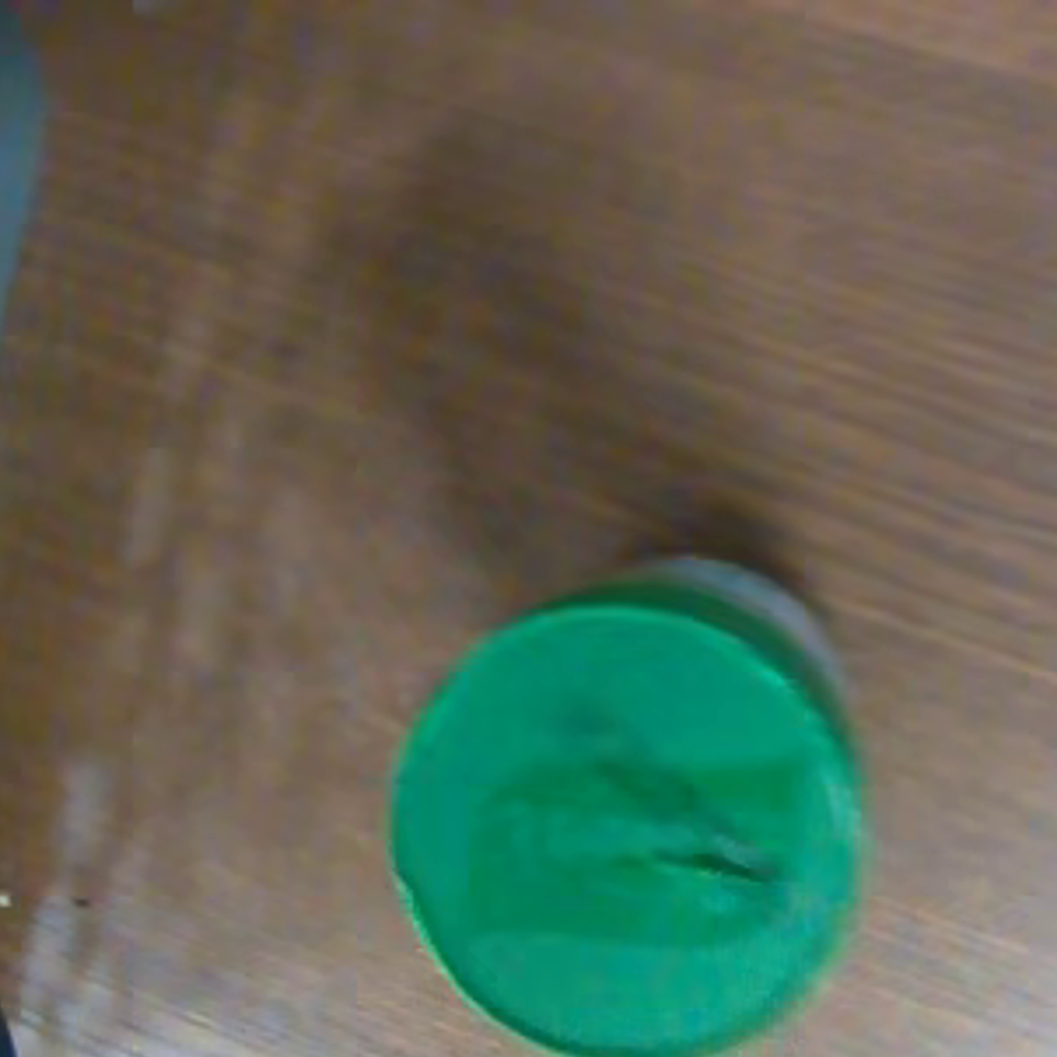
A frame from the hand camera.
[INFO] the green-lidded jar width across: 2.6 in.
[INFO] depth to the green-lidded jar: 6.1 in.
